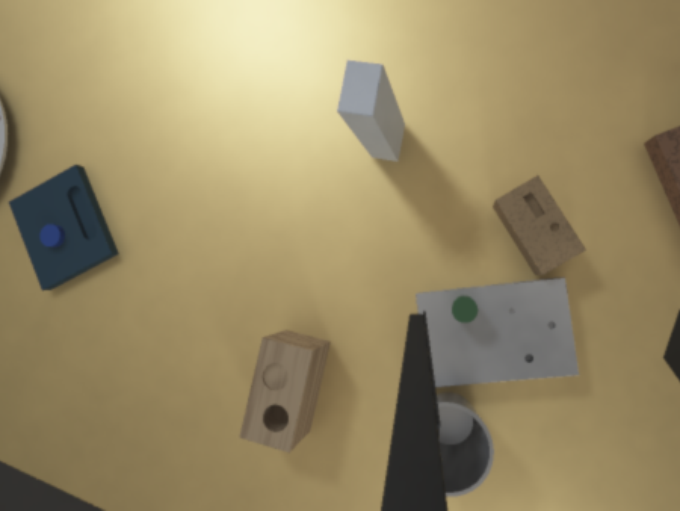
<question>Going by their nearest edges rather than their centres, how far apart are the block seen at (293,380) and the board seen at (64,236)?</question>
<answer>7.6 inches</answer>
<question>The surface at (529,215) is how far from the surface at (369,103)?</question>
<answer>6.5 inches</answer>
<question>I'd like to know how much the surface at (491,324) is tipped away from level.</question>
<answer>0°</answer>
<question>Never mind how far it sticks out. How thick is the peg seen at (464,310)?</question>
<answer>0.8 inches</answer>
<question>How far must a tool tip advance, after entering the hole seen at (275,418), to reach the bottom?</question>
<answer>1.0 inches</answer>
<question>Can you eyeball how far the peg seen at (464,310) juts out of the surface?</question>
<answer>1.2 inches</answer>
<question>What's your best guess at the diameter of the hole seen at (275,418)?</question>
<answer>0.9 inches</answer>
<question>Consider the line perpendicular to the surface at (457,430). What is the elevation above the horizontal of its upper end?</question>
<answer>90°</answer>
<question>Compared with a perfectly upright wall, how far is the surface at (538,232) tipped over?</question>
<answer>90°</answer>
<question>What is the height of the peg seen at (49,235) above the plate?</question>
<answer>0.3 inches</answer>
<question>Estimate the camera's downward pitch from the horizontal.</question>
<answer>76°</answer>
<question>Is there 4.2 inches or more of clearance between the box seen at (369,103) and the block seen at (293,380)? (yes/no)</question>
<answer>yes</answer>
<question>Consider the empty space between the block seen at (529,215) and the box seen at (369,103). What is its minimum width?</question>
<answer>3.8 inches</answer>
